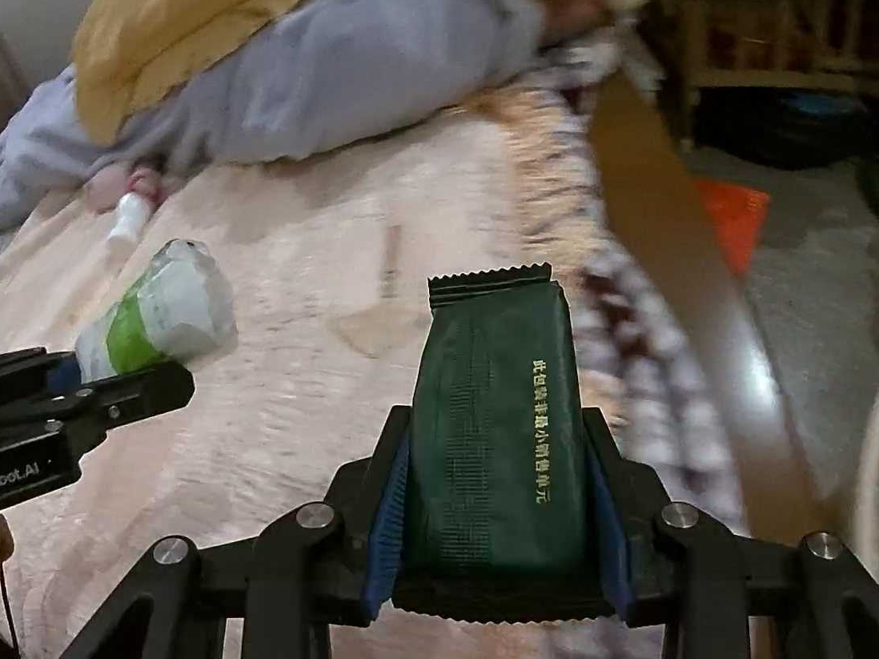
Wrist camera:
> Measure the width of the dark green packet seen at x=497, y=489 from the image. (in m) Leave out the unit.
0.04
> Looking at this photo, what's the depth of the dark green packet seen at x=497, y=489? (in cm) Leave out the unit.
9
